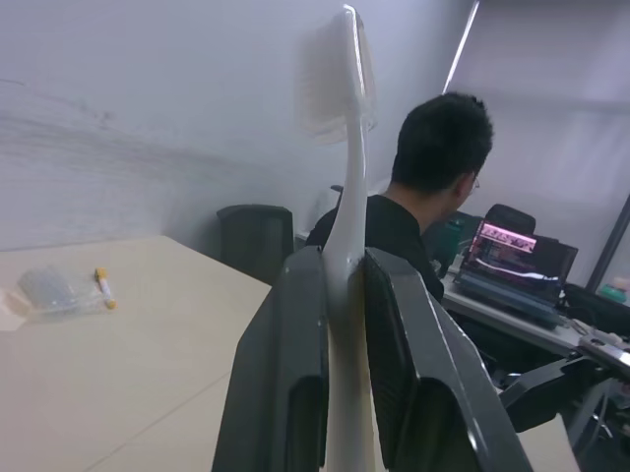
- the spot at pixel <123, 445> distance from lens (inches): 13.1
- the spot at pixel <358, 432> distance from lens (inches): 3.4
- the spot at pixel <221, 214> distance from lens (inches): 41.4
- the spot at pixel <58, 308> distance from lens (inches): 19.5
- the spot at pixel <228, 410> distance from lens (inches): 2.4
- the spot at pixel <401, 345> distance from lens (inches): 2.5
